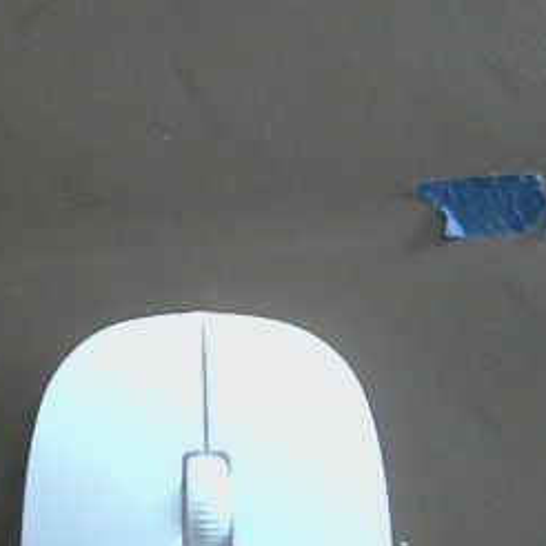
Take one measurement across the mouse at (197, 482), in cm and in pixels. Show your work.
Actual span ≈ 5.5 cm
Opposite edges: (25, 482), (385, 482)
Span in pixels = 385 - 25 = 360 px
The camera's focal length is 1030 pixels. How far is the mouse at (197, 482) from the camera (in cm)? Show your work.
Distance = focal length · actual span / span in pixels = 1030 · 5.5 / 360 = 15.7 cm
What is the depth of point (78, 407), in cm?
16.1
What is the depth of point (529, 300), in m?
0.176
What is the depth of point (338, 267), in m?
0.177
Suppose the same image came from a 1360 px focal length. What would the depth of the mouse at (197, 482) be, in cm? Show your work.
Distance = focal length · actual span / span in pixels = 1360 · 5.5 / 360 = 20.8 cm
